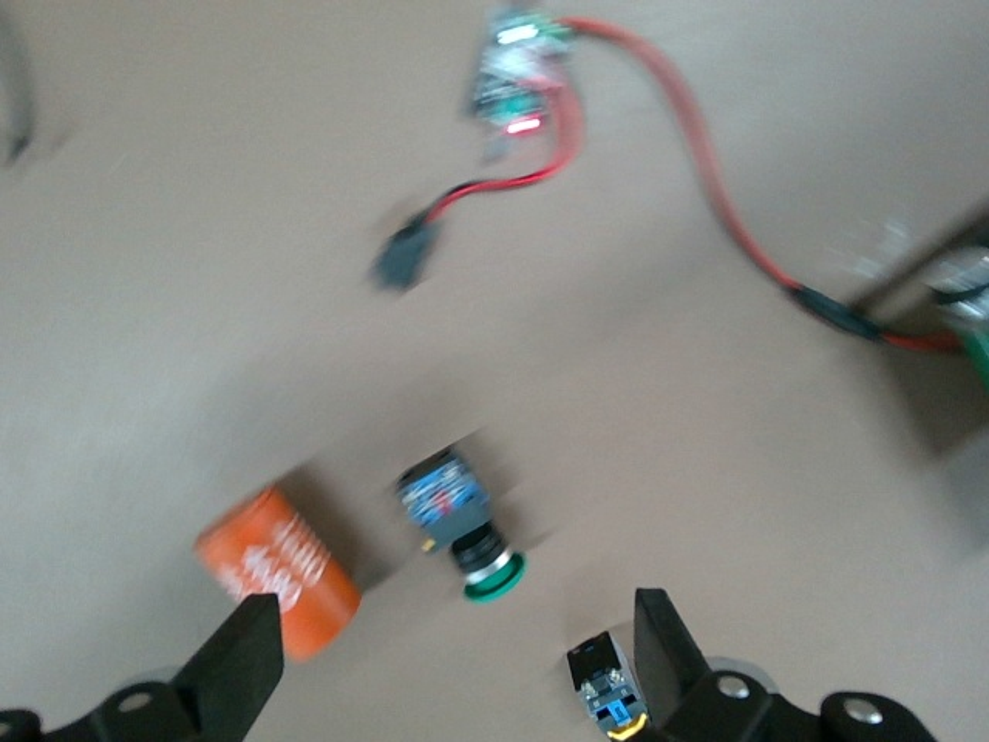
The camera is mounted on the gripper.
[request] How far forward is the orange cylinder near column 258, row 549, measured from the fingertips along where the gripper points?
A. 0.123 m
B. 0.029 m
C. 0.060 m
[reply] A.
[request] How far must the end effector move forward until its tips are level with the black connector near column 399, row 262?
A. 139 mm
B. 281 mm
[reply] A.
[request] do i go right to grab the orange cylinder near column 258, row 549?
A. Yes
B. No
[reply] B.
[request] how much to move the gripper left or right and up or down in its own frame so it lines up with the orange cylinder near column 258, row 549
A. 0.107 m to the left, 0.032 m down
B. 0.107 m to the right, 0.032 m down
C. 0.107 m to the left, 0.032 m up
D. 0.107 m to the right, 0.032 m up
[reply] A.
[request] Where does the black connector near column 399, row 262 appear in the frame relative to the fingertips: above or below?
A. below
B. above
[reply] B.
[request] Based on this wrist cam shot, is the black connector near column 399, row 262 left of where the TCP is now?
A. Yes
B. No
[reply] A.
